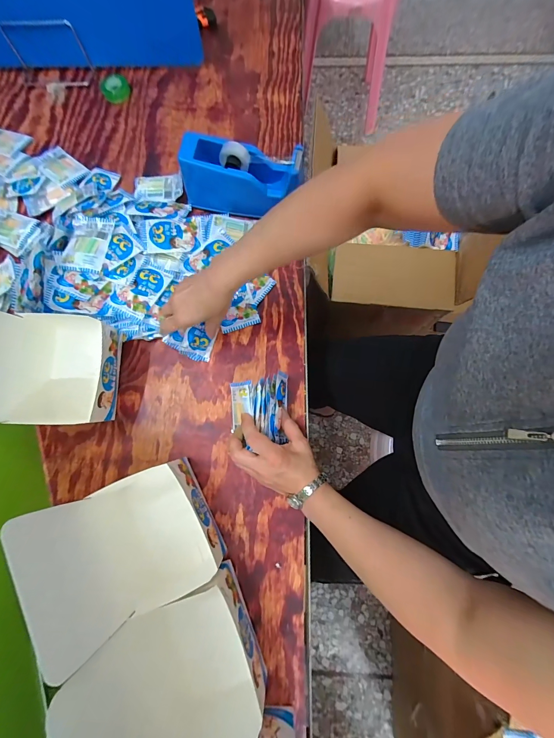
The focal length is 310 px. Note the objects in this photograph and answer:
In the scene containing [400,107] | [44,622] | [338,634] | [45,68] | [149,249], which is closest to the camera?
[44,622]

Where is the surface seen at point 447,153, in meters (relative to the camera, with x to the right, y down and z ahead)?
(0.126, -0.159, 0.228)

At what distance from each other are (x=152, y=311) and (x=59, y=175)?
37.2 cm

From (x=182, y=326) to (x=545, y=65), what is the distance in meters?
2.287

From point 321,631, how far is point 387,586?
84.5 cm

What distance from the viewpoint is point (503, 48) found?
153.5cm

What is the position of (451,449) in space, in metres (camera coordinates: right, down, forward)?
(0.138, 0.064, 0.244)

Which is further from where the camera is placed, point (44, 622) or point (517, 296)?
point (44, 622)

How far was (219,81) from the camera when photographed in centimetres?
65.9

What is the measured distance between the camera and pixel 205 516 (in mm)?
411

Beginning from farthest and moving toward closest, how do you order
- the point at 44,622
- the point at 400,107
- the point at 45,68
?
1. the point at 400,107
2. the point at 45,68
3. the point at 44,622

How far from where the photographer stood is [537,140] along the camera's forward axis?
0.596 ft

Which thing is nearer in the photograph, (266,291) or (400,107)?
(266,291)

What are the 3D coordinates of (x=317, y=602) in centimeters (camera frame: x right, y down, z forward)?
(12.5, 72.4, 95.5)

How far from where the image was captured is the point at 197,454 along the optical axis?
0.470 metres

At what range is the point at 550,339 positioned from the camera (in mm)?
192

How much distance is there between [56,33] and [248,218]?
59.3cm

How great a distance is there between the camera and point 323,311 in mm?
682

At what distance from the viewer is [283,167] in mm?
514

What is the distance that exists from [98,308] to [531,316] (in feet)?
1.726

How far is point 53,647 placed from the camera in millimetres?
262

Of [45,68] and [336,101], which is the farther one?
[336,101]

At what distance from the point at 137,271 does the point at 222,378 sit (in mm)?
229
